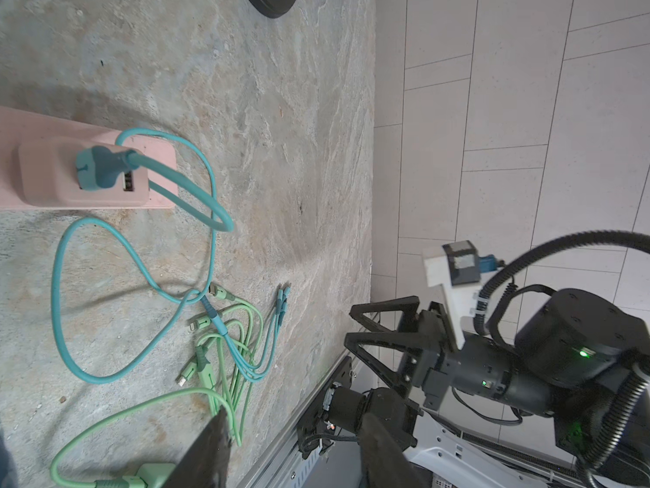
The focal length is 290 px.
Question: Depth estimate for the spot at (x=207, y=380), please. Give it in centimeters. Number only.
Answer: 25.9

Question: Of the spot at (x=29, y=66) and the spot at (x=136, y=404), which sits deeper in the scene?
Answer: spot at (x=136, y=404)

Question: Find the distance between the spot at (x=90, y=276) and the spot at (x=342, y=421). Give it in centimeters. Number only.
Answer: 43.6

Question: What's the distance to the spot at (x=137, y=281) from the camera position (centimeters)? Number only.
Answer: 20.4

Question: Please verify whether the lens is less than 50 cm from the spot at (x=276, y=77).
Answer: yes

